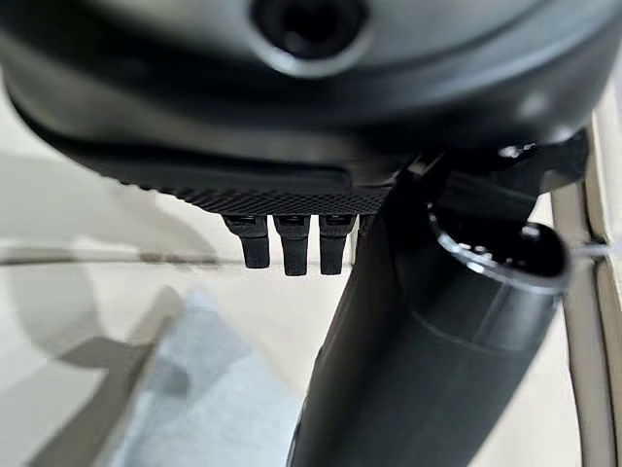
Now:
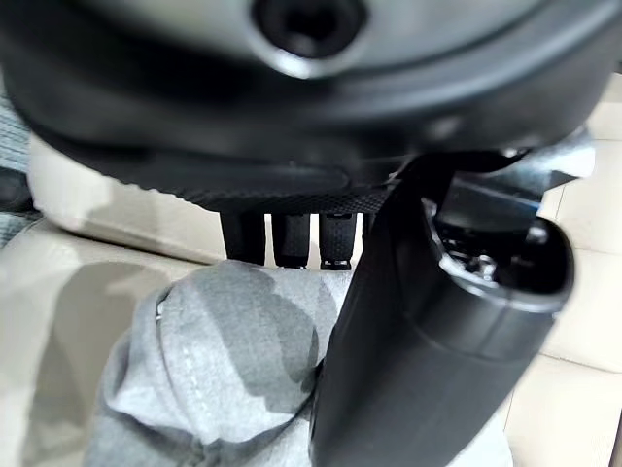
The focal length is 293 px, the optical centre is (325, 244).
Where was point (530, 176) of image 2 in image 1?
moved
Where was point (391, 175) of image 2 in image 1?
on the gripper
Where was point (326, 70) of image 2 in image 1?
moved
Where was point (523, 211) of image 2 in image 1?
on the gripper
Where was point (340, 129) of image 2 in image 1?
on the gripper
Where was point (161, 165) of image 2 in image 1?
on the gripper
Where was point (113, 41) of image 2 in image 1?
on the gripper
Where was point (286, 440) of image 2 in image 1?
out of view
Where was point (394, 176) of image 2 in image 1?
on the gripper
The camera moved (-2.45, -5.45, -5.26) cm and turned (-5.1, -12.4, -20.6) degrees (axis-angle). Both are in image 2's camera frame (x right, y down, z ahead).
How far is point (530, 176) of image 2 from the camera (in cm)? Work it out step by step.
Match in image 1: it moved, so can't triangulate
Depth ≈ 5.7 cm
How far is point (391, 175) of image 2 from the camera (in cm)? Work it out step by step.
Match in image 1: it moves with the camera, so can't triangulate
Depth ≈ 6.6 cm
